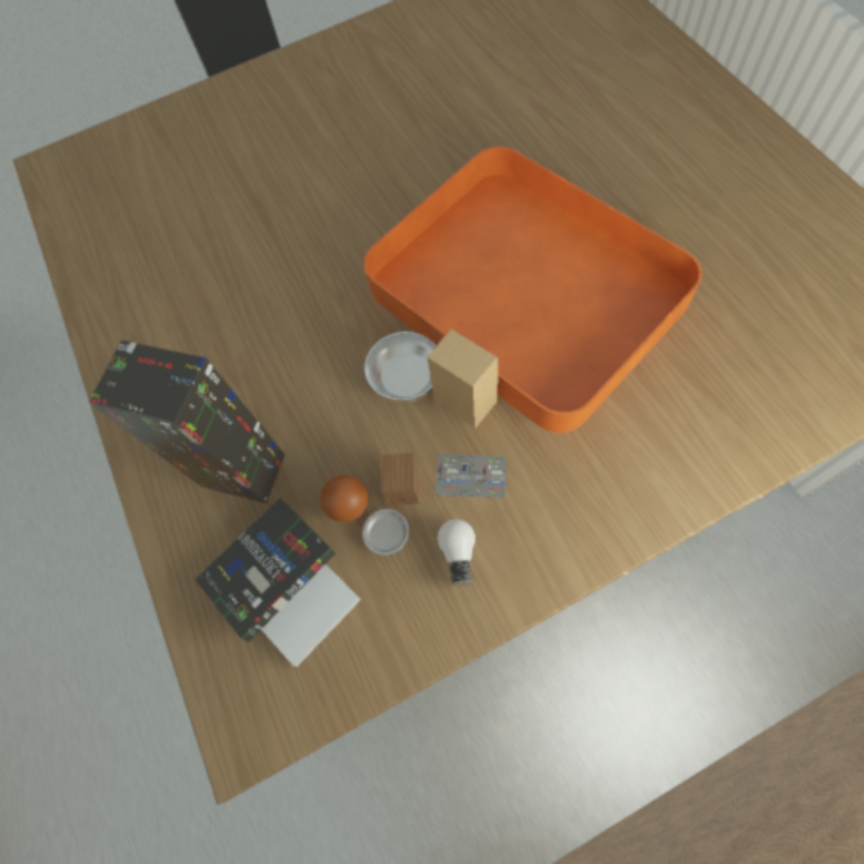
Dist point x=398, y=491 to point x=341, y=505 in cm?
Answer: 6.8
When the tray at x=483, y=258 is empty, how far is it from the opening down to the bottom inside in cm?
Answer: 5.0
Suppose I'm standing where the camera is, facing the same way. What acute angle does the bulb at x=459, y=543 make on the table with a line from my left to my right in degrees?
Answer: 83
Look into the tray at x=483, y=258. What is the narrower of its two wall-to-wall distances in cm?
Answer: 29.5
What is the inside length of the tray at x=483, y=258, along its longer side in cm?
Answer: 36.8
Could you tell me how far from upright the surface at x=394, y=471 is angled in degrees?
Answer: 90
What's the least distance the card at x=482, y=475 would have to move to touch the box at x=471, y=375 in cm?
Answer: 3.8
